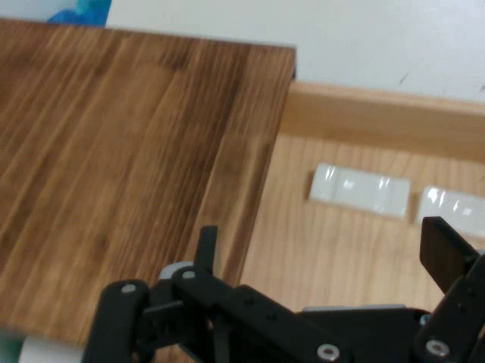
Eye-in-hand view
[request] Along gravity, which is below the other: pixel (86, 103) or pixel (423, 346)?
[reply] pixel (86, 103)
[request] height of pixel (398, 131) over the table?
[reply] 6.2 cm
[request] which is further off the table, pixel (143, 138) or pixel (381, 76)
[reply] pixel (143, 138)
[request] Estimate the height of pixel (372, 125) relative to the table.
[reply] 6.6 cm
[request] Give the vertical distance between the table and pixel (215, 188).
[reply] 12.8 cm
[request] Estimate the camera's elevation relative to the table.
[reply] 48.5 cm
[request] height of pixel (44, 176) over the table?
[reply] 13.0 cm
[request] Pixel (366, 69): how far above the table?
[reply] 0.0 cm
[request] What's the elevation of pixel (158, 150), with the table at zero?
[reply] 12.9 cm
